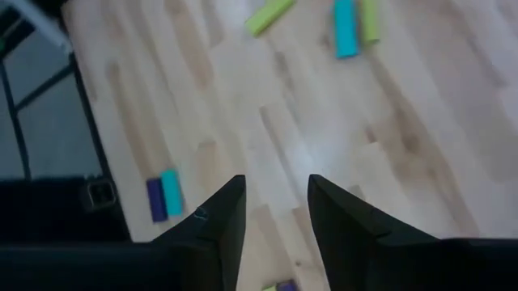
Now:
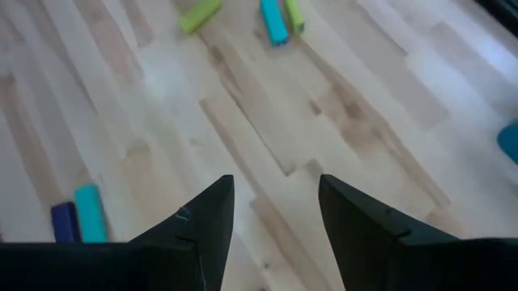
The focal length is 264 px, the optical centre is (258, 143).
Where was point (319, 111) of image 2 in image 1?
[374, 138]
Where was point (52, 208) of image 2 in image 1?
[147, 181]
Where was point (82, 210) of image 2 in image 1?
[166, 188]
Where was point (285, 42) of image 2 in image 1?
[352, 56]
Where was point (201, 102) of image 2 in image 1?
[261, 109]
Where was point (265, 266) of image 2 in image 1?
[297, 264]
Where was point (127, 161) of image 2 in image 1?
[198, 153]
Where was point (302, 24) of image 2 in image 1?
[374, 40]
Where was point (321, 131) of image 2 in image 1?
[371, 159]
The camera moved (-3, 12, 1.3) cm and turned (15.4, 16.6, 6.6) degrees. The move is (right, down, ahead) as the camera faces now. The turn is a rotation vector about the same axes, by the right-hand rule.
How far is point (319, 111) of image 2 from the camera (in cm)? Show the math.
Same point in image 1: (374, 138)
Lens distortion: small
Without the rotation = (374, 138) rotated by (-15.4, -16.6, -6.6) degrees = (295, 200)
Shift in y = 200 − 111 = 89 px
Pixels from centre = 200 − 143 = 57 px
Depth = (focal length × move down − pixels from centre × move ahead) ÷ shift = (264 × 12 − 57 × 1.3) ÷ 89 = (3168 − 74.1) ÷ 89 = 3093.9 ÷ 89 = 34.8 cm
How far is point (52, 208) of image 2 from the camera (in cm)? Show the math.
Same point in image 1: (147, 181)
Lens distortion: small
Without the rotation = (147, 181) rotated by (-15.4, -16.6, -6.6) degrees = (35, 298)
Shift in y = 298 − 208 = 90 px
Pixels from centre = 298 − 143 = 155 px
Depth = (focal length × move down − pixels from centre × move ahead) ÷ shift = (264 × 12 − 155 × 1.3) ÷ 90 = (3168 − 201.5) ÷ 90 = 2966.5 ÷ 90 = 33.0 cm
